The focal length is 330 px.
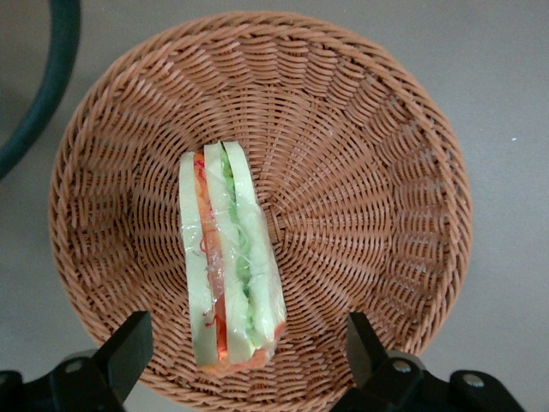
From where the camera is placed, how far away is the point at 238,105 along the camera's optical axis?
0.250 m

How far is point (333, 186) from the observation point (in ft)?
0.847

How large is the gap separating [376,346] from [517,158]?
0.236 m

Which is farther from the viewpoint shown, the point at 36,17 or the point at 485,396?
the point at 36,17

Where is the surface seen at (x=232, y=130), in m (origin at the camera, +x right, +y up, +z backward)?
(-0.033, 0.061, -0.253)

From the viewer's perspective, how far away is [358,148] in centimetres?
25.4

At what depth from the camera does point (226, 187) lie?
213 millimetres

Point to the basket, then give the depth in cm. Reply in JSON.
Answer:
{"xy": [360, 215], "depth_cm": 26.1}

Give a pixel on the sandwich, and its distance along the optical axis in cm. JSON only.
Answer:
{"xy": [228, 257], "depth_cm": 18.7}

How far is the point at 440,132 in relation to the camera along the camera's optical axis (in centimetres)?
21.0

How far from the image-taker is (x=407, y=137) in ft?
0.738

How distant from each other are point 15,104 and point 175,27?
0.167 m

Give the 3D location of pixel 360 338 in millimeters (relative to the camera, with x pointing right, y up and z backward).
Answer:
(31, -47, -123)

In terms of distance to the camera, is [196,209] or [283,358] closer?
[196,209]

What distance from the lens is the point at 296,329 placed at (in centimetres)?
28.7

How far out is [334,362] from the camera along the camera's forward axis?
0.269 meters

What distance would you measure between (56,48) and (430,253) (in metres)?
0.326

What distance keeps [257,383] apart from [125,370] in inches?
6.90
